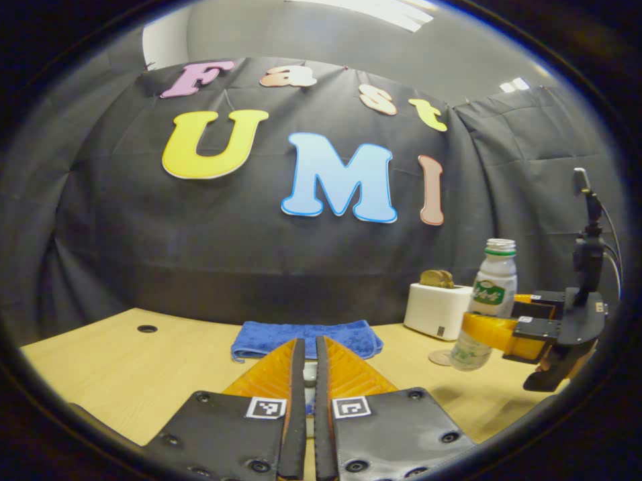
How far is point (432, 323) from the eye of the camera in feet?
1.78

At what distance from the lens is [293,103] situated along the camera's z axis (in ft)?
2.27

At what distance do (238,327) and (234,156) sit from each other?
611mm

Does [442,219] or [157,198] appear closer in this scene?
[157,198]

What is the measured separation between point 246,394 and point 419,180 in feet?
2.96

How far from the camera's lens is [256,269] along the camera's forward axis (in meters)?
0.59

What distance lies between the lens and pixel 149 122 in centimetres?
52.1

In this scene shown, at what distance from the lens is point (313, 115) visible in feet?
2.31

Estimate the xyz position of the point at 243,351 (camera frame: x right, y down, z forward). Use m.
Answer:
(-0.165, 0.273, 0.387)

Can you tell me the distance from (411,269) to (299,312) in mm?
425

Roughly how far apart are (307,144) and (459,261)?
2.593 feet

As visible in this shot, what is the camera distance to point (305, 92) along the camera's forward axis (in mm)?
717

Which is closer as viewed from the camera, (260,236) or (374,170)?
(260,236)

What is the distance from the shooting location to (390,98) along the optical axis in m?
0.83

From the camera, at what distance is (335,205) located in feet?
2.19

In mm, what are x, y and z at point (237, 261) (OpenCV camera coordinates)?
(-241, 68, 583)

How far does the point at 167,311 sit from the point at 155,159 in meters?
0.59

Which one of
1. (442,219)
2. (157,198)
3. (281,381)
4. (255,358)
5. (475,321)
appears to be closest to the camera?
(281,381)

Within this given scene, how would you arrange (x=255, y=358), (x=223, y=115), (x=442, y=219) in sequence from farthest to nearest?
(x=442, y=219)
(x=223, y=115)
(x=255, y=358)

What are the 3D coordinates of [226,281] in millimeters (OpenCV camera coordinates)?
(-274, 135, 572)

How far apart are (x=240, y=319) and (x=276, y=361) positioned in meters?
0.57

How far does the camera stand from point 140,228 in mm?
504
